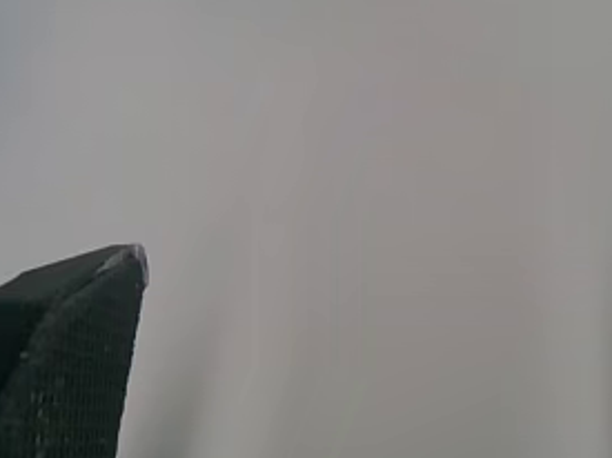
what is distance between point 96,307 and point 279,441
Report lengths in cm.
8.4
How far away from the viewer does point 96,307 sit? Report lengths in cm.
8.9
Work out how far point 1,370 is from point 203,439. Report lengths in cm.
10.2
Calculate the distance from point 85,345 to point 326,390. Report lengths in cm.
9.2
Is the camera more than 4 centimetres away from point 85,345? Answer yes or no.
Yes.
